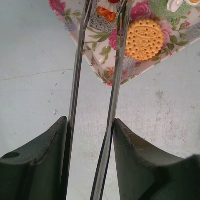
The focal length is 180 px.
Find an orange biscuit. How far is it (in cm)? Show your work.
Position in the image: (143, 39)
Opposite edges: (142, 61), (147, 18)
Size in pixels = sqrt((147 - 142)^2 + (61 - 18)^2) = 43 px
True size ≈ 4.8 cm
Distance from the camera = focal length * true size / size in pixels = 180 * 4.8 / 43 = 20.1 cm
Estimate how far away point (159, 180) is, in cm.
5.3
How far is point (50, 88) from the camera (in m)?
0.25
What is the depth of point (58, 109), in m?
0.26
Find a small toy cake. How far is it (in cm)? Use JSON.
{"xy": [106, 12], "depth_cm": 16.9}
